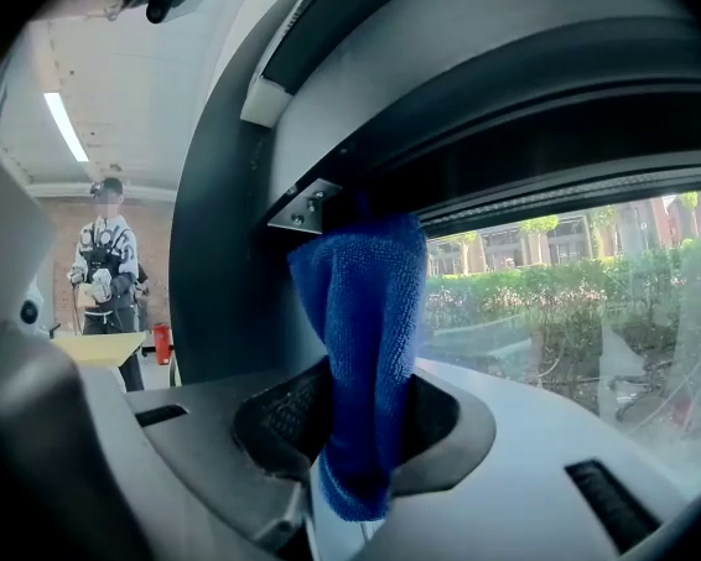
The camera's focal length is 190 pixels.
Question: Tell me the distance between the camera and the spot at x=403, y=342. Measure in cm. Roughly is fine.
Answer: 7 cm

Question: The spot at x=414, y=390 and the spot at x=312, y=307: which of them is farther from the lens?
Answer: the spot at x=312, y=307

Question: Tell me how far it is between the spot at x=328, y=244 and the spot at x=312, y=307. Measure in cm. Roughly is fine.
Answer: 3 cm

